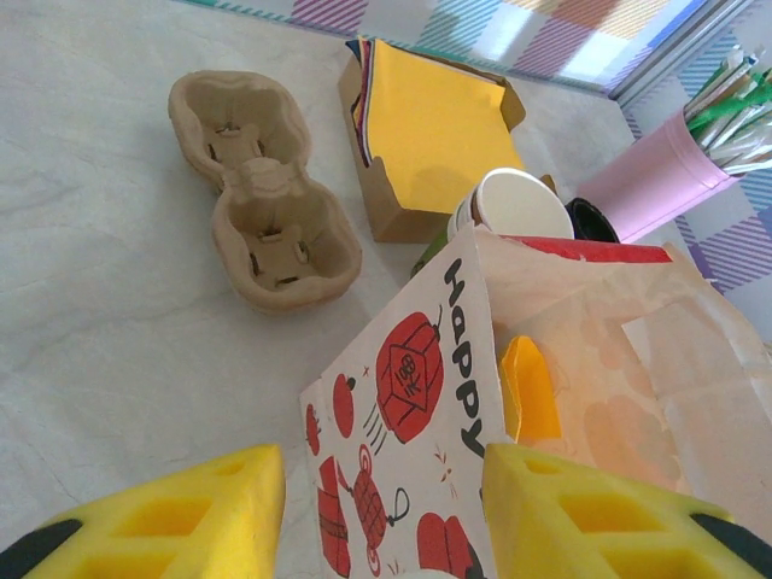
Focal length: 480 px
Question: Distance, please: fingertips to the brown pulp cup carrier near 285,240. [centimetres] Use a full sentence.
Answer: From the end effector fingertips to the brown pulp cup carrier near 285,240 it is 33.2 cm.

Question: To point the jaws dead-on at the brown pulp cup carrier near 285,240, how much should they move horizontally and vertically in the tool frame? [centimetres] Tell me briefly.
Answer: The gripper should go 8.0 cm left and 6.7 cm down.

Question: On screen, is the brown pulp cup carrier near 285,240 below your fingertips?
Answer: No.

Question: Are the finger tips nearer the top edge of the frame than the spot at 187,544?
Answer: Yes.

